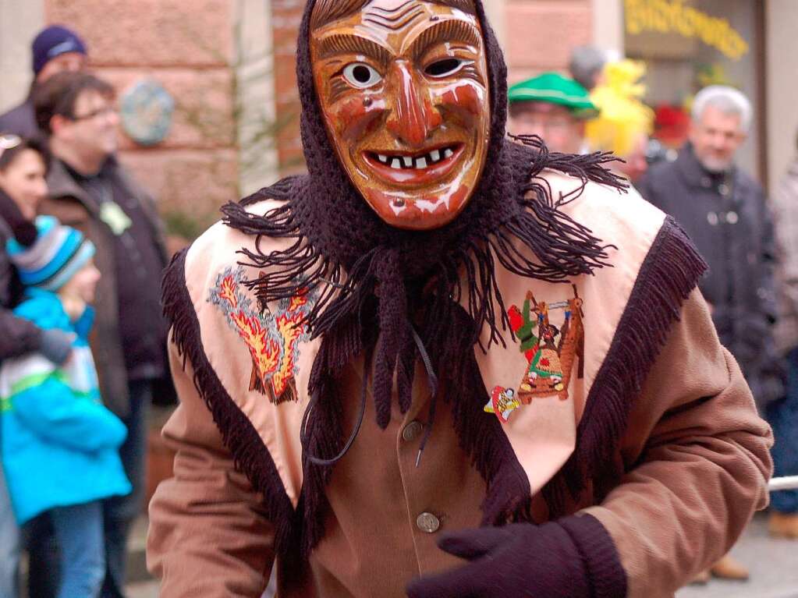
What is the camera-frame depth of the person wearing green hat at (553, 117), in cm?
452.0
